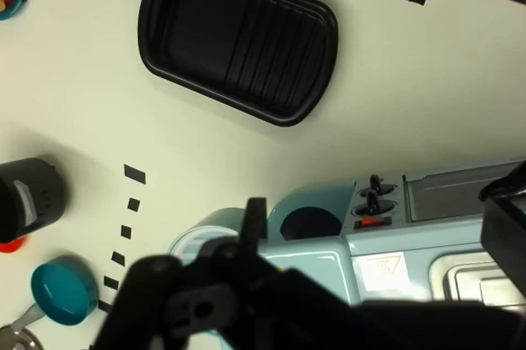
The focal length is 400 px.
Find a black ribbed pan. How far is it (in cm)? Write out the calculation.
Location: (239, 38)
Edge pixels: (141, 5), (331, 75)
Span in the image = √((331 - 141)² + (75 - 5)²) = 202 px
True span ≈ 25.7 cm
Distance = focal length × true span / span in the image = 400 × 25.7 / 202 = 50.9 cm
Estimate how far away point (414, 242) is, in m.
0.271
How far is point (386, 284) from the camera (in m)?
0.280
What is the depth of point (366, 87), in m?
0.488
